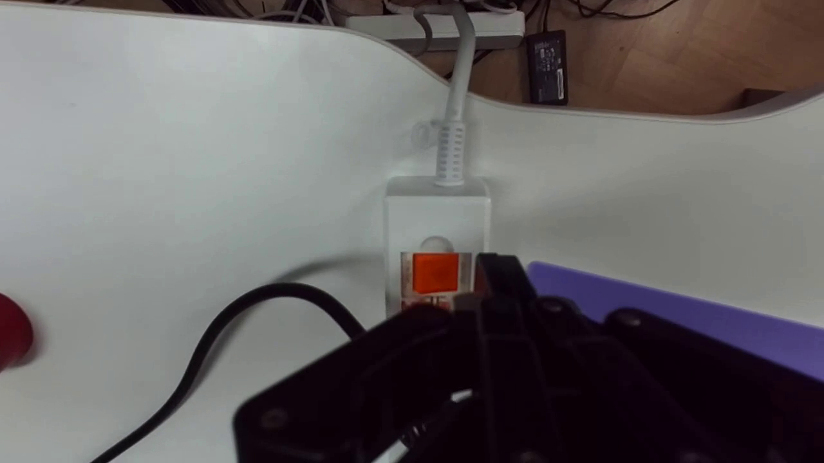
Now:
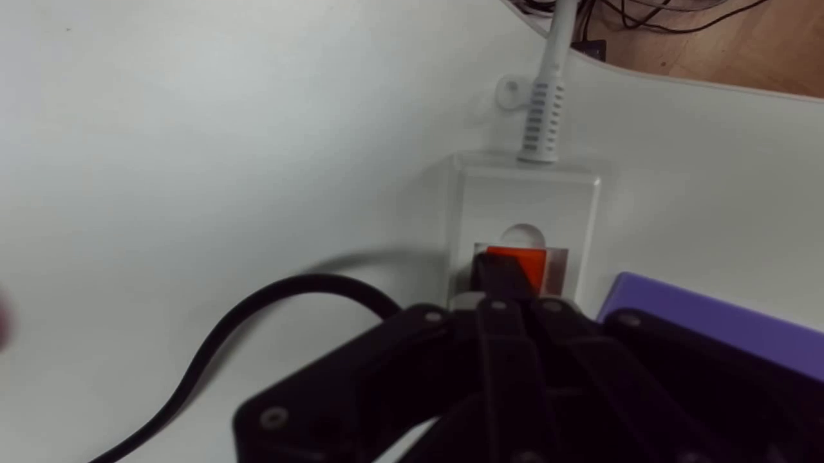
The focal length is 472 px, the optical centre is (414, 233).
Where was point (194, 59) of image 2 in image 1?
[174, 119]
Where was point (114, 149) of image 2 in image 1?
[116, 192]
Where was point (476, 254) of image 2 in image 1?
[403, 261]
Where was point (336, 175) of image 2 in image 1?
[296, 201]
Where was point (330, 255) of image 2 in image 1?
[297, 265]
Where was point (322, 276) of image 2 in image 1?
[287, 285]
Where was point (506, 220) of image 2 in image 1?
[422, 234]
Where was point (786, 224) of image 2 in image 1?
[657, 216]
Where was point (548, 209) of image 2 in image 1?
[453, 223]
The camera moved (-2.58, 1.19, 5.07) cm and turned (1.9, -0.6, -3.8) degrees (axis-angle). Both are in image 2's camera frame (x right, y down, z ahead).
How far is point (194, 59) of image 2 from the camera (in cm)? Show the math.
In image 1: (174, 119)
Lens distortion: small
Without the rotation = (174, 119) rotated by (-1.9, 0.6, 3.8) degrees = (189, 121)
Shift in y = 121 - 59 = 62 px
Pixels from centre = 121 - 233 = -112 px
Depth = (focal length × move down - pixels from centre × move ahead) / shift = (472 × 1.19 - (-112) × 5.07) / 62 = (561.68 - (-567.84)) / 62 = 1129.52 / 62 = 18.2 cm
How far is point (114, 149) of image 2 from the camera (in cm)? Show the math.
In image 1: (116, 192)
Lens distortion: small
Without the rotation = (116, 192) rotated by (-1.9, 0.6, 3.8) degrees = (127, 189)
Shift in y = 189 - 149 = 40 px
Pixels from centre = 189 - 233 = -44 px
Depth = (focal length × move down - pixels from centre × move ahead) / shift = (472 × 1.19 - (-44) × 5.07) / 40 = (561.68 - (-223.08)) / 40 = 784.76 / 40 = 19.6 cm
